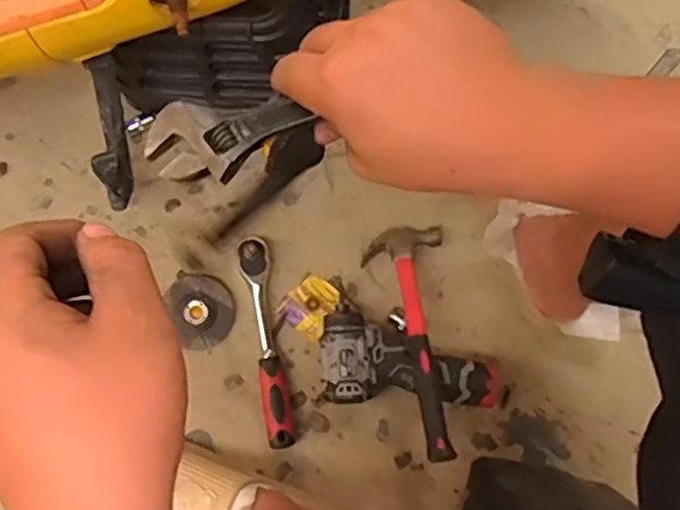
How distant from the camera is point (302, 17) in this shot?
73.1 cm

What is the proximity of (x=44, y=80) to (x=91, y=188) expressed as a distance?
16.1cm

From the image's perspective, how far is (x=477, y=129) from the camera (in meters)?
0.300

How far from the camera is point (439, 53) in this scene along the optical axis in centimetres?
30.6

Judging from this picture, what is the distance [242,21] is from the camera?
2.276 ft

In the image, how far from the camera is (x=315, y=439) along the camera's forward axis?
827 millimetres

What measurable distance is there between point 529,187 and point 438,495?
2.015 feet

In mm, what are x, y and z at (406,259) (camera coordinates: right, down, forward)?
(83, 5, 850)

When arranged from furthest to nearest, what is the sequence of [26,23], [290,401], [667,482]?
[290,401] → [26,23] → [667,482]

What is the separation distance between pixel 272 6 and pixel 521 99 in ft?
1.561

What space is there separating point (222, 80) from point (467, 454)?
0.544m

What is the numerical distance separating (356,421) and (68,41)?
0.538 metres

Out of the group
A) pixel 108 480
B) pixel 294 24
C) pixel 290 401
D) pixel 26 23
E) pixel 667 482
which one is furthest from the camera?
pixel 290 401

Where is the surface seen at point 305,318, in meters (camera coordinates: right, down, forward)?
(-0.044, 0.081, 0.852)

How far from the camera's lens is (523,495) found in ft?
2.159

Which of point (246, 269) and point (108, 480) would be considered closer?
point (108, 480)

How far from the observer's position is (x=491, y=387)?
808 mm

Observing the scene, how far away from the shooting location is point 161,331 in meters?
0.242

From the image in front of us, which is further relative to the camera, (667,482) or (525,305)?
(525,305)

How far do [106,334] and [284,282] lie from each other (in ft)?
2.072

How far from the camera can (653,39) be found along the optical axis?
1.025 metres

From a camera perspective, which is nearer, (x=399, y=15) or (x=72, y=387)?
(x=72, y=387)

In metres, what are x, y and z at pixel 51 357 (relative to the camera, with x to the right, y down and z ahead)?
(-0.096, 0.034, 0.219)
